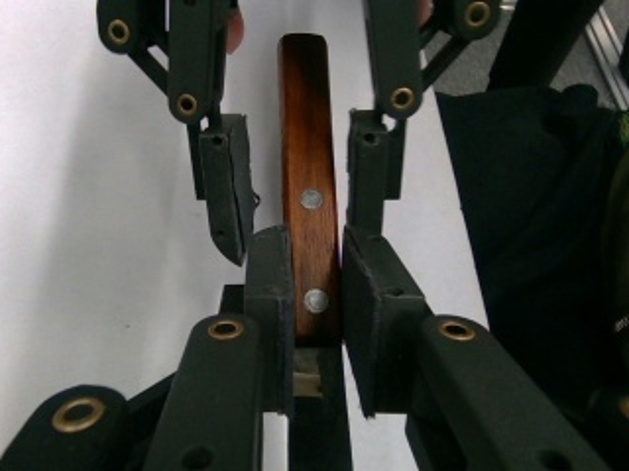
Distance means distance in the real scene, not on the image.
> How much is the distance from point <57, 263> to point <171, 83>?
About 9.3cm, straight-line.
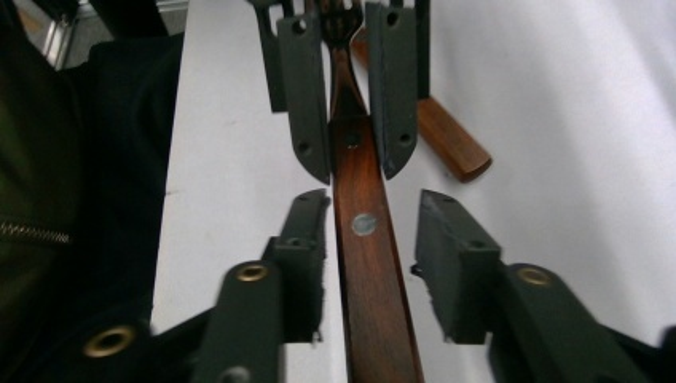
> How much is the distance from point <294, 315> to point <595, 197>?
About 14.0cm, straight-line.
